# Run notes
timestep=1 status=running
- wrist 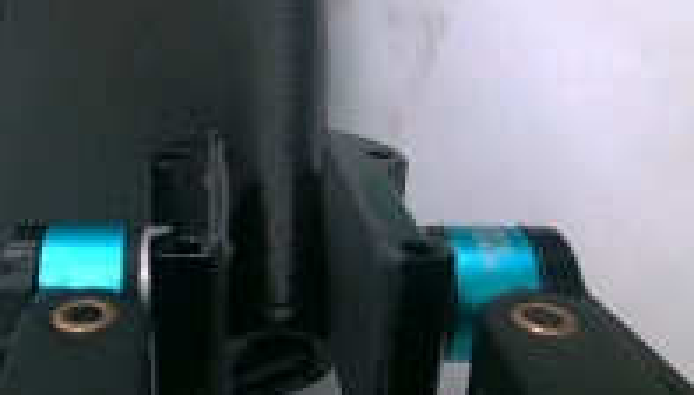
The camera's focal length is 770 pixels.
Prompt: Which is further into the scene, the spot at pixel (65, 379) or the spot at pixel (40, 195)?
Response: the spot at pixel (40, 195)

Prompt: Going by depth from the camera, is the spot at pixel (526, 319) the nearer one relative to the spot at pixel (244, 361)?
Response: yes

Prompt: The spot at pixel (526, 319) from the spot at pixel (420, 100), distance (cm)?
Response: around 8.8 cm

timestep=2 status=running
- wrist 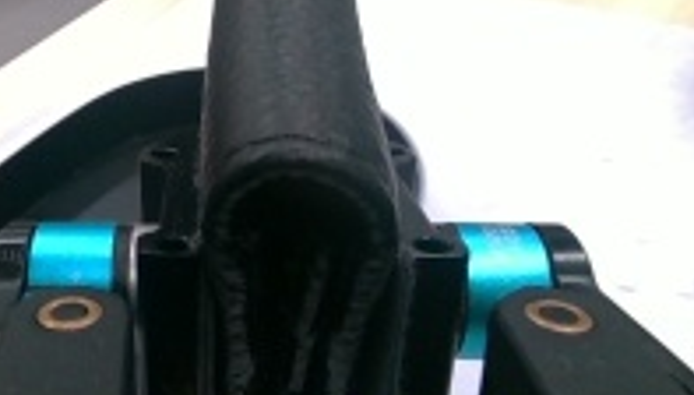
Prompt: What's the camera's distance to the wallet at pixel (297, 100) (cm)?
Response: around 7.9 cm

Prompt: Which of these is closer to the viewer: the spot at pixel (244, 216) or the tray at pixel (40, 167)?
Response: the spot at pixel (244, 216)

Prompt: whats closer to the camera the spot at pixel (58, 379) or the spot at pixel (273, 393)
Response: the spot at pixel (58, 379)

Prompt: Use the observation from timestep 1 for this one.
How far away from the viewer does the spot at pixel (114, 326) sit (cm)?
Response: around 6.8 cm

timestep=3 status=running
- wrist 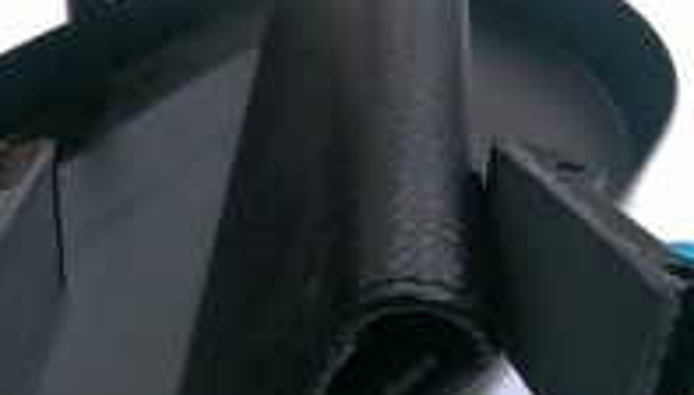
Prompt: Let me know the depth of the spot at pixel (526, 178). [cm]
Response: around 10.3 cm

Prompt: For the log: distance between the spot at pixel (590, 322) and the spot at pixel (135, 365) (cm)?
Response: around 12.0 cm

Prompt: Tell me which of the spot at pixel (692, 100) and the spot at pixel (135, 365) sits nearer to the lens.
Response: the spot at pixel (135, 365)

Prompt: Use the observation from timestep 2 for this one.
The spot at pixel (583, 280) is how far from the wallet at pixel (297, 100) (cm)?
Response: around 3.9 cm

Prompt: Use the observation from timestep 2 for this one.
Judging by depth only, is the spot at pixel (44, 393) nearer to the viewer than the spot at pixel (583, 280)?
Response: yes

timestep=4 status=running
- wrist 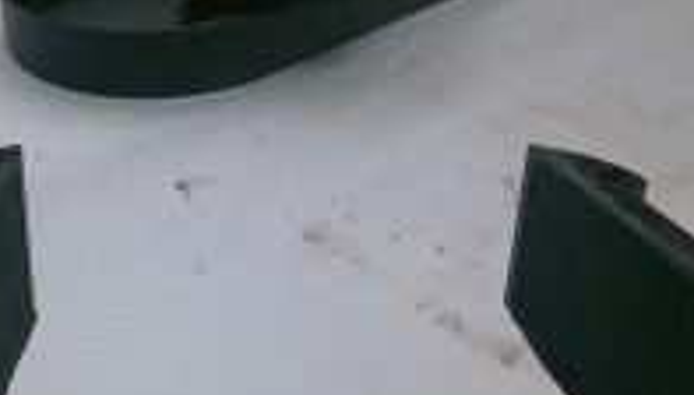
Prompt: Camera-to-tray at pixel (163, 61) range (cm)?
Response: around 30.2 cm

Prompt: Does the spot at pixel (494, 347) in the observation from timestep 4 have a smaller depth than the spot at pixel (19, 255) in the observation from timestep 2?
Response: no

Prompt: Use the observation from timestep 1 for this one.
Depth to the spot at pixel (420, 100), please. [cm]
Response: around 15.9 cm

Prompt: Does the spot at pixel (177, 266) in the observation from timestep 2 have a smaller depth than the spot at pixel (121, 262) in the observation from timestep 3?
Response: yes

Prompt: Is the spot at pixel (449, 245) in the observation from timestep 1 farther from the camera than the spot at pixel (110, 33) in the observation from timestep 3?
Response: no

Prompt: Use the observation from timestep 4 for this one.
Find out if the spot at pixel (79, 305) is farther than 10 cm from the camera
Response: yes

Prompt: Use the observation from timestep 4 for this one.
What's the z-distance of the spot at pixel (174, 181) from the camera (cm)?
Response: around 26.7 cm

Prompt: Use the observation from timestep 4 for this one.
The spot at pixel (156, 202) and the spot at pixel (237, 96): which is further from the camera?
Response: the spot at pixel (237, 96)

